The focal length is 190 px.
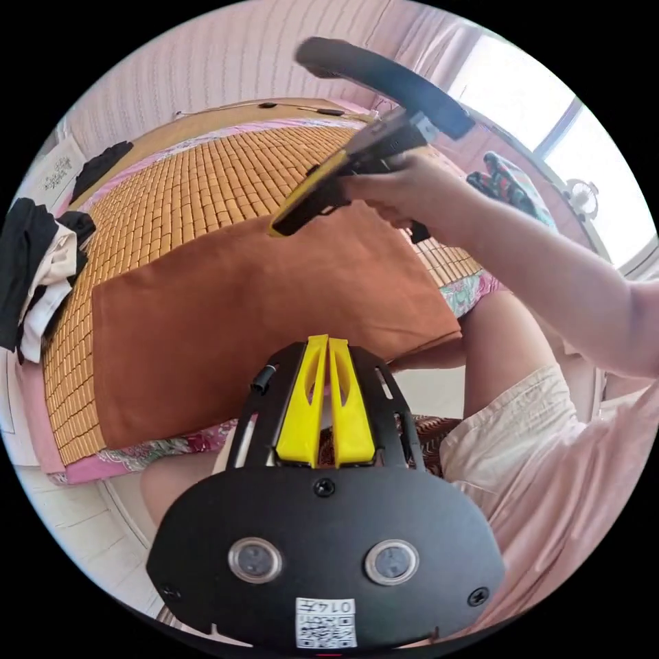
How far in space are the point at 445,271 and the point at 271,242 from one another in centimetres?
31.2

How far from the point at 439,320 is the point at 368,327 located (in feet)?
0.371

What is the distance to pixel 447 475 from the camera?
0.608 ft

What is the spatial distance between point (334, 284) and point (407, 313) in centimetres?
10.6

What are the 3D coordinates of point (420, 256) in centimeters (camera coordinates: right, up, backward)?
(16.2, 14.8, -31.8)

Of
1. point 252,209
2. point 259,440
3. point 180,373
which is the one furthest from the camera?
point 252,209

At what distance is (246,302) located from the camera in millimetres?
206

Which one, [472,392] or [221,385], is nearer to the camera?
[221,385]

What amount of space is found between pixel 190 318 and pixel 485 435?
0.387 m

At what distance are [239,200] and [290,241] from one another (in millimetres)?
178

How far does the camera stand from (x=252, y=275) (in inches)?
8.57

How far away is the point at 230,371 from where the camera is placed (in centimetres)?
17.9

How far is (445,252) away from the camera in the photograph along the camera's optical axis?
341mm

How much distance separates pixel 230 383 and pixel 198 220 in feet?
0.988

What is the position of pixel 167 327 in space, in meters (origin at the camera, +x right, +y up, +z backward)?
(-0.182, 0.010, -0.167)

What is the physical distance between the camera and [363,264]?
0.885 ft

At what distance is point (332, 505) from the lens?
0.041m

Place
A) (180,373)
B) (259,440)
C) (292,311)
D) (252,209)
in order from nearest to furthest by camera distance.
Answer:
(259,440) < (180,373) < (292,311) < (252,209)

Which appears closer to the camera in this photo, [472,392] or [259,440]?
[259,440]

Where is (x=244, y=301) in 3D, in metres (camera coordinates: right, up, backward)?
(-0.101, 0.041, -0.206)

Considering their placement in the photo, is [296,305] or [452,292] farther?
[452,292]

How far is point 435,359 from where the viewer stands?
1.573 feet

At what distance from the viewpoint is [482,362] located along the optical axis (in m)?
0.286
